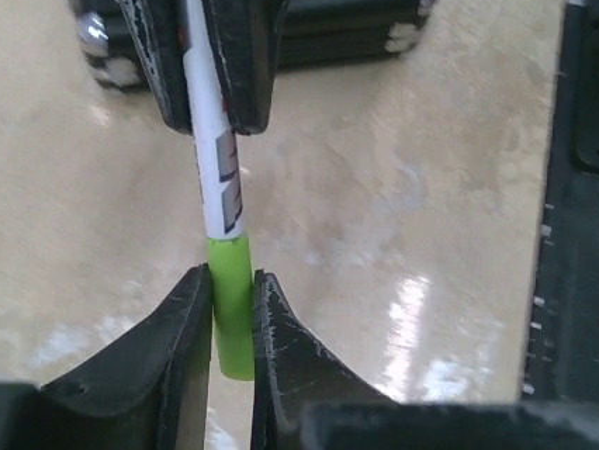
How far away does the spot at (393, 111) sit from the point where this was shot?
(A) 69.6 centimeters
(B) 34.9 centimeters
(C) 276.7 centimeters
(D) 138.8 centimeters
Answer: (B)
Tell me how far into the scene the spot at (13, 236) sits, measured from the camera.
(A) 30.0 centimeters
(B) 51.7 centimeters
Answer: (A)
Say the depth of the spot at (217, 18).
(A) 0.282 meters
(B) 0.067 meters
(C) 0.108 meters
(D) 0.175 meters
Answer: (C)
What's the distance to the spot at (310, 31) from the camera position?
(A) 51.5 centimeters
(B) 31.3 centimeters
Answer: (B)
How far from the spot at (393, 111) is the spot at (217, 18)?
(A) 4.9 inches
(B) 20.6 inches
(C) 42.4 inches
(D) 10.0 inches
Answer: (D)
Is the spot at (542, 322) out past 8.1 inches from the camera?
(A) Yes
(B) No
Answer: (A)
